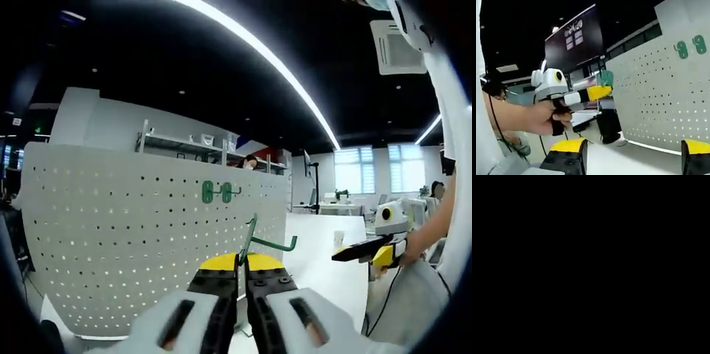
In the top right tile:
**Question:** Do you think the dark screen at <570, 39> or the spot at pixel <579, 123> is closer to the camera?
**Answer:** spot at pixel <579, 123>

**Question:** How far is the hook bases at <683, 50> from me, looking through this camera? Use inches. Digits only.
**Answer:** 11.1

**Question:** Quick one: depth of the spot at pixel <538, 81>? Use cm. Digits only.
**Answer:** 31.8

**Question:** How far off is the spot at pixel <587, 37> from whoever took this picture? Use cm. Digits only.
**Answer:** 81.0

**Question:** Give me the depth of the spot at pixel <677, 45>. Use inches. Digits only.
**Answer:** 11.5

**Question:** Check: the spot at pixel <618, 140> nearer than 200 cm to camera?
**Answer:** Yep

